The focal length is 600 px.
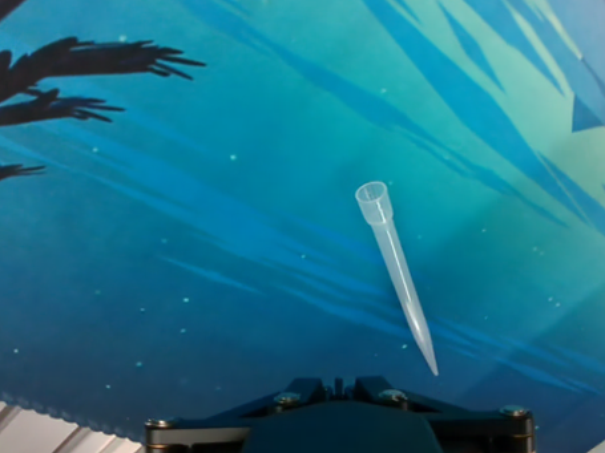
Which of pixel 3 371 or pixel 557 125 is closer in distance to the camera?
pixel 557 125

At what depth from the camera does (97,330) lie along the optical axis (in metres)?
0.311

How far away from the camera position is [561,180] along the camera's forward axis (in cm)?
30.1

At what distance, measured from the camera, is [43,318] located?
302 millimetres

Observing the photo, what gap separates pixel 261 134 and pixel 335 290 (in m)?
0.100

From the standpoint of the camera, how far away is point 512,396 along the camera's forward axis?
0.399m

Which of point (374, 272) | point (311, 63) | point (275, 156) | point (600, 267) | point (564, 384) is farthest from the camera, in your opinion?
point (564, 384)

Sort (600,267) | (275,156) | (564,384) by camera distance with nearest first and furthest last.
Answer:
(275,156) → (600,267) → (564,384)

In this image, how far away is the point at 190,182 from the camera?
10.70 inches

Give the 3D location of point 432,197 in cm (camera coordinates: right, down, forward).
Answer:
(6.5, -1.5, 29.5)

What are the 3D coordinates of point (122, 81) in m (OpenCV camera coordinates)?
(-0.070, -0.057, 0.242)

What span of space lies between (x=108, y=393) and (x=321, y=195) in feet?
0.543

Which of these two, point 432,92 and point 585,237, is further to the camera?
point 585,237

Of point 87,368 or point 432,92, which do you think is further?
point 87,368

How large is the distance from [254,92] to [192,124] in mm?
30

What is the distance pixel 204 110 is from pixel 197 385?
0.167 metres

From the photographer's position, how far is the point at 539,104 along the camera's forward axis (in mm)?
274

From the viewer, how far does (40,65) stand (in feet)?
0.770

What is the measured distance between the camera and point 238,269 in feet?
0.993

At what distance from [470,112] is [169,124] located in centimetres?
13.3

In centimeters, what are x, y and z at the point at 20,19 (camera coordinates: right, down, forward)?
(-10.1, -7.5, 22.5)

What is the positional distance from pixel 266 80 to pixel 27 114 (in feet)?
0.309

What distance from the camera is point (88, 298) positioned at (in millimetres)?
299
